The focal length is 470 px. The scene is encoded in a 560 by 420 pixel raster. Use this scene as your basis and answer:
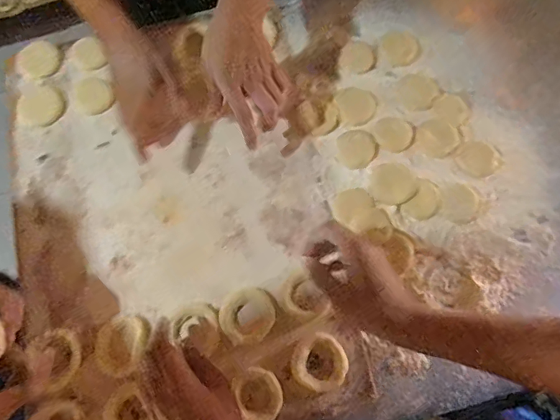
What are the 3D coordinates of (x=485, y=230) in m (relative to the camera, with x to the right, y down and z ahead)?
(0.269, 0.027, 0.635)

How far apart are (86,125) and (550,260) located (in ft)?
2.167

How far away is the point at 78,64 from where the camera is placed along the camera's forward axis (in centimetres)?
67.7

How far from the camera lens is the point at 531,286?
0.621 m

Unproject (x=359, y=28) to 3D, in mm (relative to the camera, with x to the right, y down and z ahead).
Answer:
(120, -276, 724)

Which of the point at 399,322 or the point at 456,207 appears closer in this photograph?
the point at 399,322

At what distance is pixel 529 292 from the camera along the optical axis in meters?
0.617

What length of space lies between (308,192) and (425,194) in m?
0.152

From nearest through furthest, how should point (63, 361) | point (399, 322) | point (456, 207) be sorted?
point (399, 322) < point (63, 361) < point (456, 207)

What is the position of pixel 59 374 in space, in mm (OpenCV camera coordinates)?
(-269, 202, 560)

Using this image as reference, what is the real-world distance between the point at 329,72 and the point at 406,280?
0.317m

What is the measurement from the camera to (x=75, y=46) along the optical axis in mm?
679

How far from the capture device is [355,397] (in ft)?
1.852

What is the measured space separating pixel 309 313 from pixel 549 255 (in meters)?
0.330

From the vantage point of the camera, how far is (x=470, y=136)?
665mm

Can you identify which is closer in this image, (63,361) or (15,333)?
(15,333)

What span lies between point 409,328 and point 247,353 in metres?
0.199

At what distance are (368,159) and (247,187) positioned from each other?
0.167 metres

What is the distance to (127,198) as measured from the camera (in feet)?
2.108

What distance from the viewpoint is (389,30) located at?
0.721m

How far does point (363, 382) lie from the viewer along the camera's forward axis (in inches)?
22.55

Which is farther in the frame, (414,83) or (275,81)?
(414,83)

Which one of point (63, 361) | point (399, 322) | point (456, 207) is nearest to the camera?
point (399, 322)
